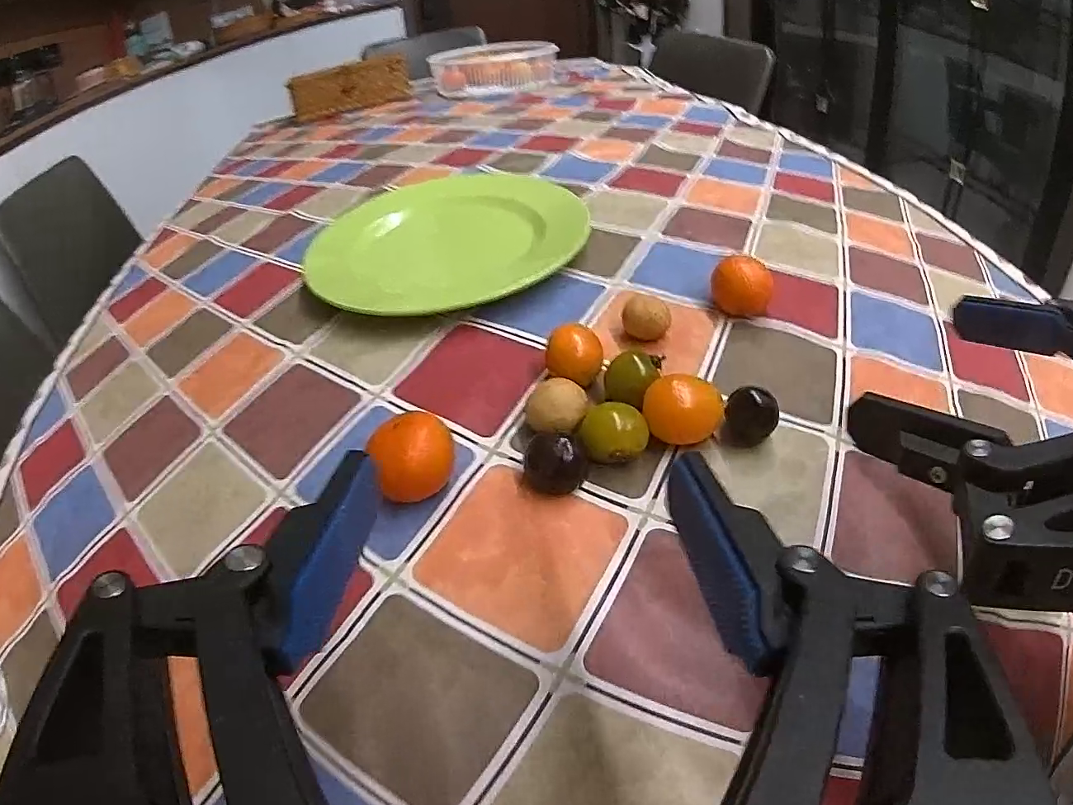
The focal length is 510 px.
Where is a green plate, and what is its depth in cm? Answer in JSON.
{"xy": [443, 245], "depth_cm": 38.8}
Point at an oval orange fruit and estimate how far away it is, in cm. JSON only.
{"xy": [741, 282], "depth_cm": 27.7}
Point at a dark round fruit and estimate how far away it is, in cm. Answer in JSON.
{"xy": [750, 409], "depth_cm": 20.9}
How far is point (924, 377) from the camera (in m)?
0.231
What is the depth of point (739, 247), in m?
0.361
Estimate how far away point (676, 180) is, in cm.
47.2
